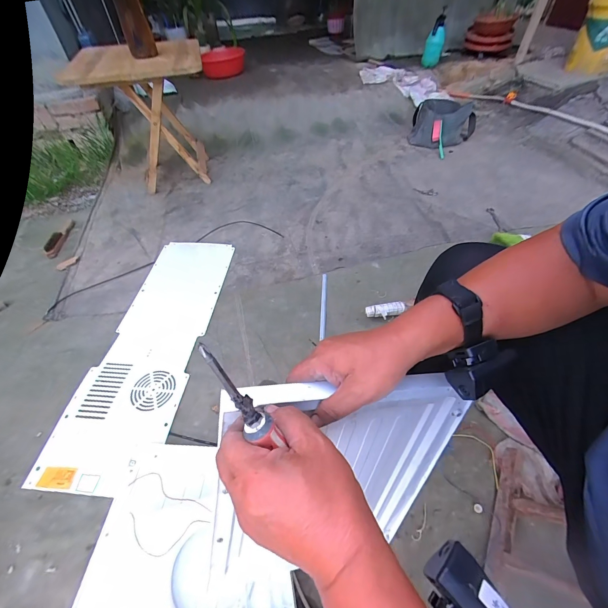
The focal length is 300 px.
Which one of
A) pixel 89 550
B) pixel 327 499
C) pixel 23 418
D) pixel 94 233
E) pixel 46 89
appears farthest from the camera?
pixel 46 89

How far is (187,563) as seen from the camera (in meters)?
0.535

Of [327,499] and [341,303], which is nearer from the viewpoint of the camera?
[327,499]

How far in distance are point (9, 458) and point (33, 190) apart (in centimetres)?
124.7

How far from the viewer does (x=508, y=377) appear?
0.974ft

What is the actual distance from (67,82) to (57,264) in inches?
24.89

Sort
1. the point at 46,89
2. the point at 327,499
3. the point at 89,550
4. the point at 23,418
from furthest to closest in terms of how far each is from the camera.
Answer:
the point at 46,89 → the point at 23,418 → the point at 89,550 → the point at 327,499

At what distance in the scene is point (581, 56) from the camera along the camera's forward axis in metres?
1.543

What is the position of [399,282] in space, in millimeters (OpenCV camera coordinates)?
(320, -73, 992)

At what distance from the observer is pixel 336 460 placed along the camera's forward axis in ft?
0.718

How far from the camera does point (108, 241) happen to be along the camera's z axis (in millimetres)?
1189

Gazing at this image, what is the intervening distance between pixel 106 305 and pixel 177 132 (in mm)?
999

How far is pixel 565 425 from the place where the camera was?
35.5 centimetres

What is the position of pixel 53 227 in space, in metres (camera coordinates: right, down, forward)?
(-1.073, -0.327, 1.273)

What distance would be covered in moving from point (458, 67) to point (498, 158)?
0.737 meters

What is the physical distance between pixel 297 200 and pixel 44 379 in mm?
1095

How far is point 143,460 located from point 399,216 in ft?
3.824

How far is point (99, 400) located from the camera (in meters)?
0.769

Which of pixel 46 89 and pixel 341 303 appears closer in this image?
pixel 341 303

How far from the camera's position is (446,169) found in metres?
1.410

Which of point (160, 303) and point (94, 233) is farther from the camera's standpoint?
point (94, 233)

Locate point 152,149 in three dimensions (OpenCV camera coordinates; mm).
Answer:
(-686, -699, 1343)

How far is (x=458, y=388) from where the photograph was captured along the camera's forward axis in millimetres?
291
